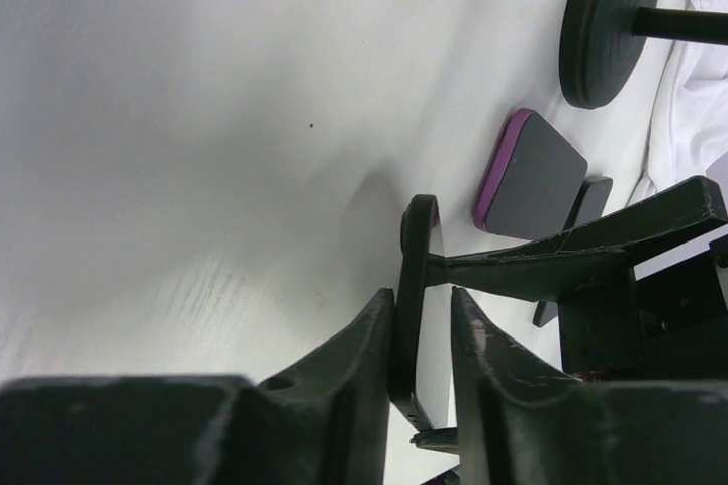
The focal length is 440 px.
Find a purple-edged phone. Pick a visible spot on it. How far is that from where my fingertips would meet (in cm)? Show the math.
Where the fingertips would meet: pixel (419, 298), depth ≈ 14.9 cm
Purple-edged phone: pixel (536, 172), depth ≈ 26.6 cm
Forward = object depth − fingertip depth = 26.6 − 14.9 = 11.7 cm
Right of the fingertips ≈ 6.9 cm
Down from the fingertips ≈ -6.2 cm
Total distance = √(forward² + right² + down²) = √(11.7² + 6.9² + (-6.2)²) = 14.9 cm
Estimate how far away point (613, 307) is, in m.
0.199
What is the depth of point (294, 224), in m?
0.148
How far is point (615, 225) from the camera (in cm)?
18.1
